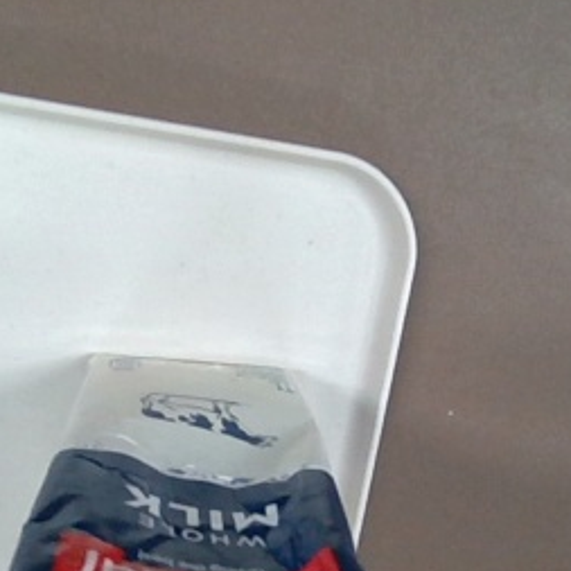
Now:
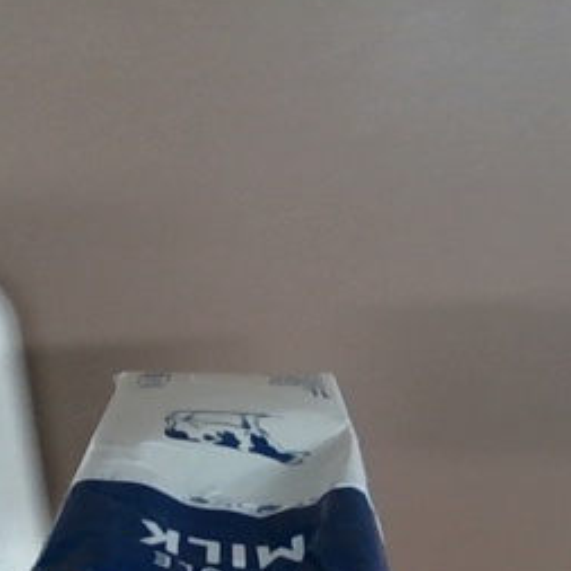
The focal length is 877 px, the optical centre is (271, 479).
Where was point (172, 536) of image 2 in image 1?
moved
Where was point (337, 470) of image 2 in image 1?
moved
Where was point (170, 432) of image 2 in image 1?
moved
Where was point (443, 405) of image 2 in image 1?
out of view
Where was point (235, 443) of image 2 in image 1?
moved
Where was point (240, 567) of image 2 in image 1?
moved
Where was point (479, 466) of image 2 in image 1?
out of view
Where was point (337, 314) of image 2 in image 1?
out of view
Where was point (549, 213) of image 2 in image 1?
out of view
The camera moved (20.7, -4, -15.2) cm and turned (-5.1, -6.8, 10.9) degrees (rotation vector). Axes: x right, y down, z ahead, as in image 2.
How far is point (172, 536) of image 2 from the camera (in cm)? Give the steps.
Same point in image 1: it moved, so can't triangulate
Depth by eye ≈ 16.4 cm
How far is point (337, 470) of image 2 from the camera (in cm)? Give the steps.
Same point in image 1: it moved, so can't triangulate
Depth by eye ≈ 20.2 cm
